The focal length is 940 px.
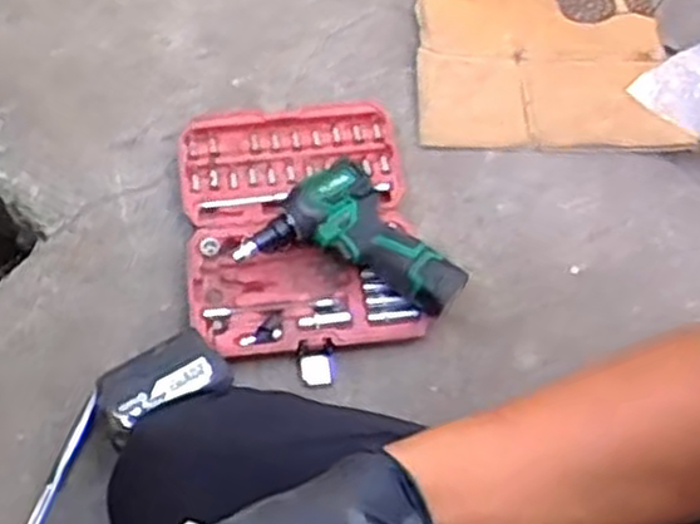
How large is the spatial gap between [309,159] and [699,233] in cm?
46.4

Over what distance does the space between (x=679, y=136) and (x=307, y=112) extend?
0.46m

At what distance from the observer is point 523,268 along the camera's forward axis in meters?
1.07

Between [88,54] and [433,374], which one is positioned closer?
[433,374]

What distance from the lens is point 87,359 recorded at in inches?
38.04

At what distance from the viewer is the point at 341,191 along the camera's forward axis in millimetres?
986

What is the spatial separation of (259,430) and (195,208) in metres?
0.39

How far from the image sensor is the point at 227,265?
1014 millimetres

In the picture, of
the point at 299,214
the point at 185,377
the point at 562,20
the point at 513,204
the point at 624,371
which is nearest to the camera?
the point at 624,371

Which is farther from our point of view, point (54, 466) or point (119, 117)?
point (119, 117)

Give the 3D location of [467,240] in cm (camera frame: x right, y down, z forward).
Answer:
(13.3, -2.5, 107.7)

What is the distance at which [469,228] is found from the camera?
108.4 centimetres

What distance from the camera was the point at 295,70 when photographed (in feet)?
3.89

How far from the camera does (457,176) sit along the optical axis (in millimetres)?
1121

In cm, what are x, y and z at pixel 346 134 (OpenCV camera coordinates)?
(-0.4, -15.2, 111.6)

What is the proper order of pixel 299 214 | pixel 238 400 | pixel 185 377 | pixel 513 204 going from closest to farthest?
pixel 238 400
pixel 185 377
pixel 299 214
pixel 513 204

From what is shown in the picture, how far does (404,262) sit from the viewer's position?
96.0cm

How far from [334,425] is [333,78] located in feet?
1.90

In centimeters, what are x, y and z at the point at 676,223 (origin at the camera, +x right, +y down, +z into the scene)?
(38.3, -4.5, 112.1)

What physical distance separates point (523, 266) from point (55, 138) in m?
0.57

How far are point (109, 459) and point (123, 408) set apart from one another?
7.9 cm

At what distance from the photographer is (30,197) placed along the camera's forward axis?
3.512 ft

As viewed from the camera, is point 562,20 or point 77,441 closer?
point 77,441
